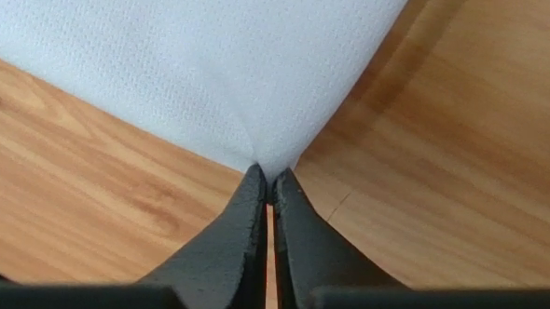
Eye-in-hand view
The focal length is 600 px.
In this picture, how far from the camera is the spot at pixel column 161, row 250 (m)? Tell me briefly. In camera coordinates, the spot at pixel column 161, row 250 has a depth of 0.182m.
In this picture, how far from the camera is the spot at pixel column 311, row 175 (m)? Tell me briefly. In camera coordinates, the spot at pixel column 311, row 175 has a depth of 0.155m.
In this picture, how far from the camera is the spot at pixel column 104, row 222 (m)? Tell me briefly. In camera coordinates, the spot at pixel column 104, row 222 has a depth of 0.183m.
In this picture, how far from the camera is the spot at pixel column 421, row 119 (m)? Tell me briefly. In camera coordinates, the spot at pixel column 421, row 119 has a depth of 0.140m.
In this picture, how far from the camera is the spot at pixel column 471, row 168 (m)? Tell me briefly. In camera coordinates, the spot at pixel column 471, row 168 has a depth of 0.143m.
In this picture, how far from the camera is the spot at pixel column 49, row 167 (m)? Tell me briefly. In camera coordinates, the spot at pixel column 49, row 167 has a depth of 0.178m.
